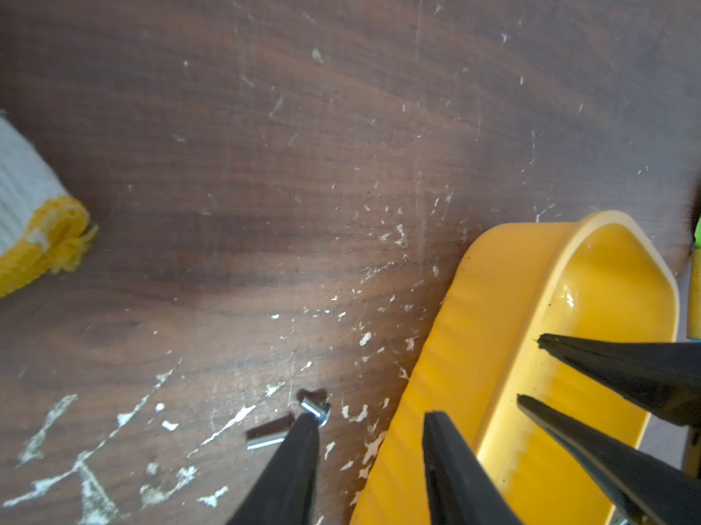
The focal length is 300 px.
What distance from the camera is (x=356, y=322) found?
16.0 centimetres

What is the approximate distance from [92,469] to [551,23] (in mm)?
320

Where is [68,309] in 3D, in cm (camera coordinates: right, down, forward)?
(-9.8, 1.5, 11.1)

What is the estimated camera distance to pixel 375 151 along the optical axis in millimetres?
148

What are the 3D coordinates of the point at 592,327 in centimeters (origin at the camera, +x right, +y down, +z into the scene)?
(18.7, 4.7, 22.3)

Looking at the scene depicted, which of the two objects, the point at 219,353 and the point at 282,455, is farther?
the point at 219,353

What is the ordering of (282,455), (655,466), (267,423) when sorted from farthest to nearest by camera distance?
(267,423), (655,466), (282,455)

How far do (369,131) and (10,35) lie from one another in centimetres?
12.1

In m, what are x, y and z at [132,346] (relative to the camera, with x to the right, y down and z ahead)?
(-0.083, 0.030, 0.121)

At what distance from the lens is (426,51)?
15.0 cm

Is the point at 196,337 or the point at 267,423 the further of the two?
the point at 267,423

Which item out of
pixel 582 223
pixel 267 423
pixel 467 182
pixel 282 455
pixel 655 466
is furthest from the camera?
pixel 467 182

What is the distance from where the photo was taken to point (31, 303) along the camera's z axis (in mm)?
107

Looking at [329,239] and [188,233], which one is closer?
[188,233]

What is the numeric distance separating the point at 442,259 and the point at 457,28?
117mm

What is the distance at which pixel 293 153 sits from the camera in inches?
5.21

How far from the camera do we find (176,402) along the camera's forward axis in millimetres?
131

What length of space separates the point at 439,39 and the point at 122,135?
14.8 centimetres

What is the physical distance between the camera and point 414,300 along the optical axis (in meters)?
0.174

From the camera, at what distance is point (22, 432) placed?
4.41 inches

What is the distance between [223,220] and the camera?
125mm

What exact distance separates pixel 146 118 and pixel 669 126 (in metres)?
0.417

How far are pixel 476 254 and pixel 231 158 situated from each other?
131 millimetres
